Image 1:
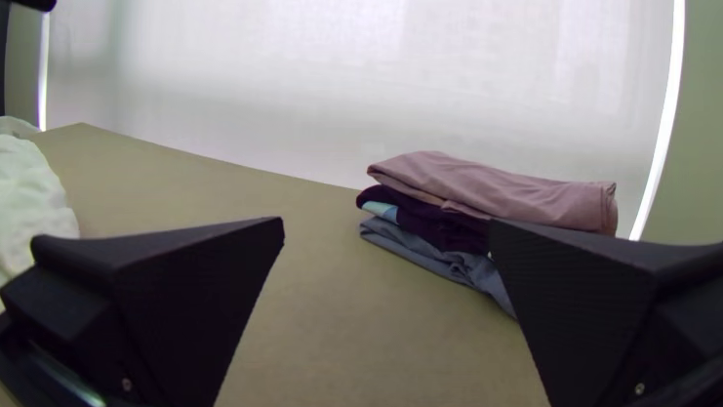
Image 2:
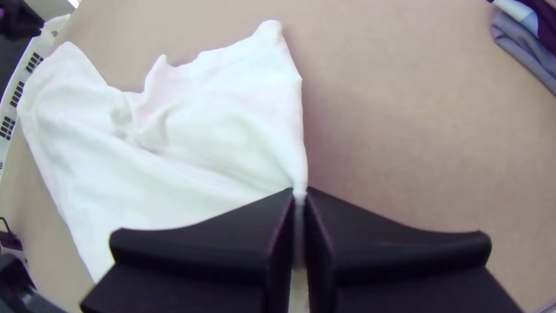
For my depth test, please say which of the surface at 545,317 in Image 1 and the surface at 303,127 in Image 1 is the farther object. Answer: the surface at 303,127 in Image 1
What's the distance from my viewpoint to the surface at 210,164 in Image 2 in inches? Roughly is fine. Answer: ~8 inches
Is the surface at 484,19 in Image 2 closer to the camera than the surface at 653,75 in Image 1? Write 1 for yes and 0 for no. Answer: 1
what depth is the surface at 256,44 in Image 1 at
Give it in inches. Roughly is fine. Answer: ~23 inches
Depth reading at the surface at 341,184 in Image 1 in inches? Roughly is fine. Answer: ~25 inches
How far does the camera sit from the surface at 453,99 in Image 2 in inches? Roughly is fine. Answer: ~7 inches
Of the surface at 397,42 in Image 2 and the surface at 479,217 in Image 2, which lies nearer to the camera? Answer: the surface at 479,217 in Image 2
